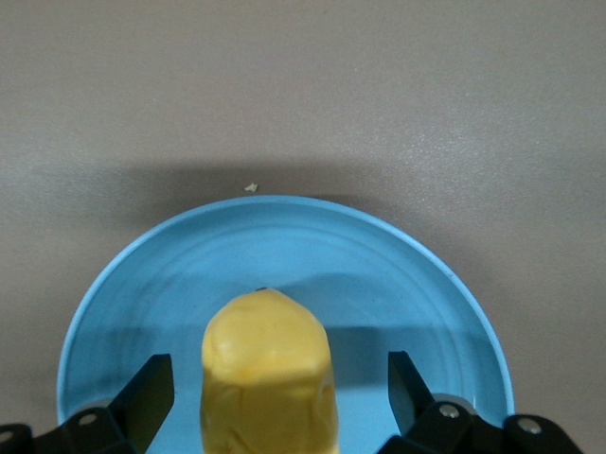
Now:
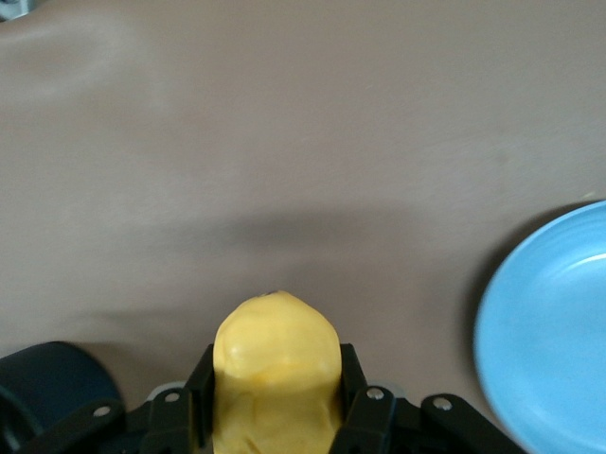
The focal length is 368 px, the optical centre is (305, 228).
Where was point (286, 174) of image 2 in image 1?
out of view
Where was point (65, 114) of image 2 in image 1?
out of view
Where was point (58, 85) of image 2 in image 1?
out of view
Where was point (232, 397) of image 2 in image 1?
moved
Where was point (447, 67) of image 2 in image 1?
out of view
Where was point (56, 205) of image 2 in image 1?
out of view
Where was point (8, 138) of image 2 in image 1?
out of view
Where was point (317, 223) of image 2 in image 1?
out of view
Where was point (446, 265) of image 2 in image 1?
[55, 277]
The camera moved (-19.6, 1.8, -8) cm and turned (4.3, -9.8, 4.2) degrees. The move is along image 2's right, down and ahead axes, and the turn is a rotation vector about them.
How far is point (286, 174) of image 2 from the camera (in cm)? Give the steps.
Same point in image 1: out of view, so can't triangulate
Estimated depth ≈ 30.1 cm
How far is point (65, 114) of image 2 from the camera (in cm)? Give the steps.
Same point in image 1: out of view, so can't triangulate
Estimated depth ≈ 34.8 cm
